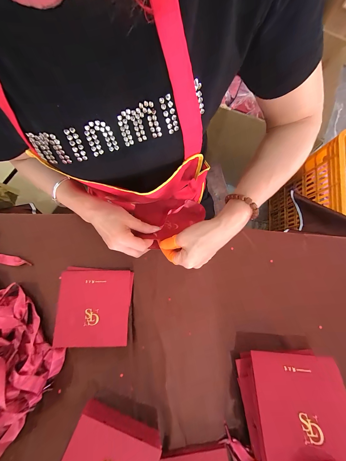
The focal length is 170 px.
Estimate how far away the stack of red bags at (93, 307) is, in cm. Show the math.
Edge pixels: (57, 305), (130, 305)
True size ≈ 14.7 cm
Apparent size = 130 - 57 = 73 px
Depth = focal length × true size / apparent size = 170 × 14.7 / 73 = 34.2 cm
